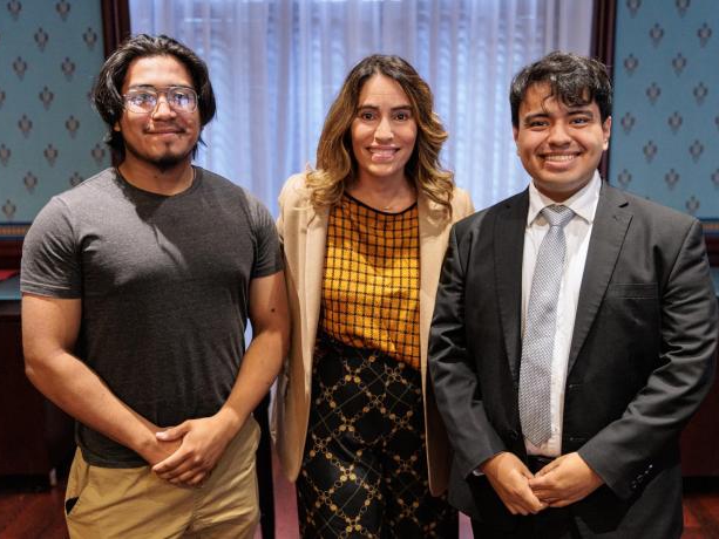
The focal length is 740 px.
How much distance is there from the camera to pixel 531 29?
10.1ft

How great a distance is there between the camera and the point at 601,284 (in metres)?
1.44

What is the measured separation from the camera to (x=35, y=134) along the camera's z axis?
10.4ft

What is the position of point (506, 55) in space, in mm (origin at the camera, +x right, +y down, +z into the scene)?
(618, -902, 3104)

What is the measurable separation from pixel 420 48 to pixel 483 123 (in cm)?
41

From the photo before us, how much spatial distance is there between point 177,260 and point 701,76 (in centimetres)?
251

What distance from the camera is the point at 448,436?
165cm

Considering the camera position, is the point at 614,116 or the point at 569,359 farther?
the point at 614,116

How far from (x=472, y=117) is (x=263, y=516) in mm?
1840

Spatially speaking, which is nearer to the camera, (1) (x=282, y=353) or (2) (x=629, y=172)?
(1) (x=282, y=353)

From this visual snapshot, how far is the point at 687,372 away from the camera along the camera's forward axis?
4.71 feet

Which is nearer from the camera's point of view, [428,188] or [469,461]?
[469,461]

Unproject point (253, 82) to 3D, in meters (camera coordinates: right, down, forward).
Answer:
(-0.44, -0.79, 3.13)

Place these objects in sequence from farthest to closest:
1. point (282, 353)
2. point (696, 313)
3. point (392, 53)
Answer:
point (392, 53) → point (282, 353) → point (696, 313)

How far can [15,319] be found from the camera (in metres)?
2.62

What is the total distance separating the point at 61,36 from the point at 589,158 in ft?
8.02

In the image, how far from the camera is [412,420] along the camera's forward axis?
5.79 feet

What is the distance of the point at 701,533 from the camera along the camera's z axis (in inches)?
99.2

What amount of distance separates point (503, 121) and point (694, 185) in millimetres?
875

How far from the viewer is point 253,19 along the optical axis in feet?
10.0

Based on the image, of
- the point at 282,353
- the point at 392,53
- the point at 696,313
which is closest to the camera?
the point at 696,313

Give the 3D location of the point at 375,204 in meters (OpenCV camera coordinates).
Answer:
(0.04, -0.16, 1.84)

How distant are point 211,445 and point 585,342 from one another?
0.81 meters
